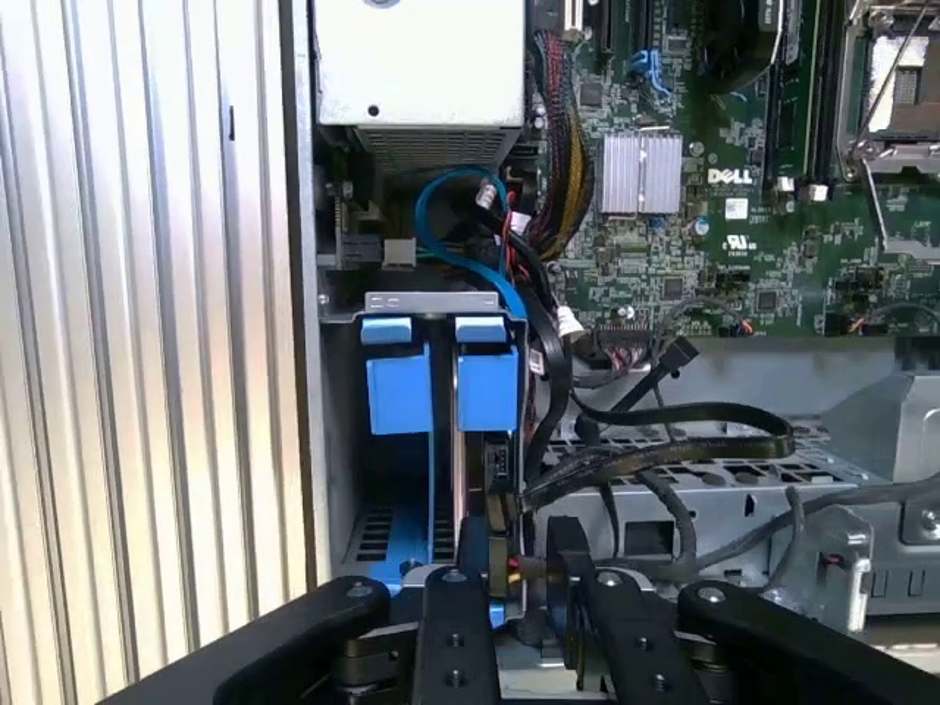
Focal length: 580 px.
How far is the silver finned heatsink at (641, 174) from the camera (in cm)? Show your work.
True size ≈ 4.5 cm
Edge pixels: (641, 129), (641, 213)
Size in the image = 213 - 129 = 84 px
Depth = focal length * true size / size in the image = 580 * 4.5 / 84 = 31.1 cm
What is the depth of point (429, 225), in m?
0.27
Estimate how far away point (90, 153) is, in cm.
31.9
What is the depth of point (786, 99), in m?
0.31
